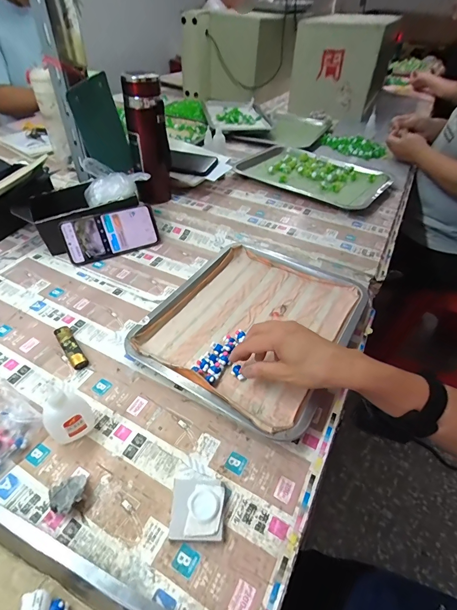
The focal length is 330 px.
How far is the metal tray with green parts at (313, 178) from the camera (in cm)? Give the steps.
Edges: (244, 159), (380, 196)
Actual size across the view ≈ 34.0 cm
Size in the image = √((380 − 244)² + (196 − 159)²) = 141 px
Depth = focal length × actual size ÷ size in the image = 330 × 34.0 ÷ 141 = 79.6 cm
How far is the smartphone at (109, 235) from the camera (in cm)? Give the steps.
Edges: (65, 245), (154, 219)
Actual size across the view ≈ 17.1 cm
Size in the image = √((154 − 65)² + (245 − 219)²) = 93 px
Depth = focal length × actual size ÷ size in the image = 330 × 17.1 ÷ 93 = 60.7 cm
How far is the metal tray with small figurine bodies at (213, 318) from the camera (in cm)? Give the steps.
Edges: (129, 332), (311, 419)
Actual size across the view ≈ 30.1 cm
Size in the image = √((311 − 129)² + (419 − 332)²) = 202 px
Depth = focal length × actual size ÷ size in the image = 330 × 30.1 ÷ 202 = 49.2 cm
